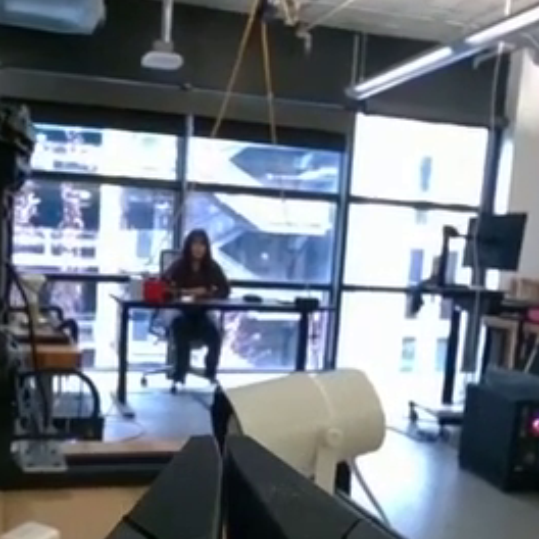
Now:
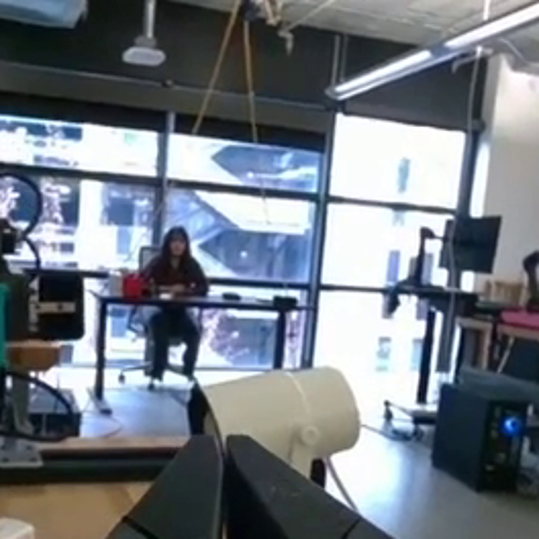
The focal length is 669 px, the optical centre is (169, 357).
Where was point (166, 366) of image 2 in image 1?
[188, 369]
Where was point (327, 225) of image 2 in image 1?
[349, 225]
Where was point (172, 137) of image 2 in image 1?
[191, 140]
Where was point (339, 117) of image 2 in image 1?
[360, 116]
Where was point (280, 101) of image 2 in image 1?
[299, 101]
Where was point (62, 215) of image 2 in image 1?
[82, 220]
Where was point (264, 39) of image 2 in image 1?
[282, 40]
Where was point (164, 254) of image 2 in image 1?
[185, 257]
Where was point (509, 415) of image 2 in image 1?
[537, 415]
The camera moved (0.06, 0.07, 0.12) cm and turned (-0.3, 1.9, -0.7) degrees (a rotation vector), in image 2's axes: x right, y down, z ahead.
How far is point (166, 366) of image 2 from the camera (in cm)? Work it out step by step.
Match in image 1: (188, 369)
Lens distortion: small
Corrected for the turn = (188, 369) rotated by (0.3, -1.9, 0.7) degrees = (166, 366)
Disparity in x = 166 - 166 = 0 px, too small to triangulate
Depth ≈ 425.6 cm
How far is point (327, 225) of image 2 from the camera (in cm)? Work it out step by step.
Match in image 1: (349, 225)
Lens distortion: small
Corrected for the turn = (349, 225) rotated by (0.3, -1.9, 0.7) degrees = (327, 225)
Disparity in x = 327 - 327 = 0 px, too small to triangulate
Depth ≈ 463.6 cm
